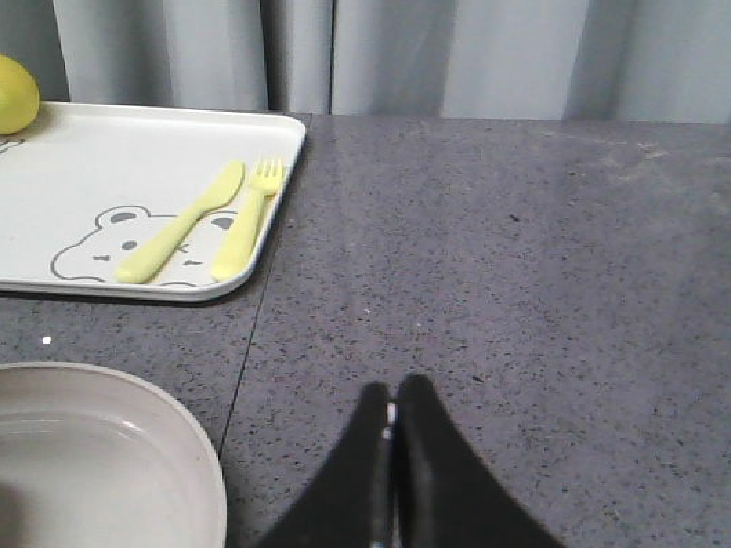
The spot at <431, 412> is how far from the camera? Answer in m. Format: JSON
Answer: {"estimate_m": 0.100}
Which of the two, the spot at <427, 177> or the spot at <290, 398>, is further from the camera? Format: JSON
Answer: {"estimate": "spot at <427, 177>"}
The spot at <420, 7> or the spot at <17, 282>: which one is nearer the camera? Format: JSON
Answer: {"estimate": "spot at <17, 282>"}
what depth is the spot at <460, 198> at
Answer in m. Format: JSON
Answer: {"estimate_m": 0.519}
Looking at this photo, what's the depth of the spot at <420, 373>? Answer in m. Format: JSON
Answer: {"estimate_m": 0.363}
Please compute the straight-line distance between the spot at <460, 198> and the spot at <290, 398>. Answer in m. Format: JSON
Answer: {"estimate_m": 0.237}
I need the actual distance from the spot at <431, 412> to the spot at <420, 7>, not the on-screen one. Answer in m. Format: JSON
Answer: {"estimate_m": 0.586}
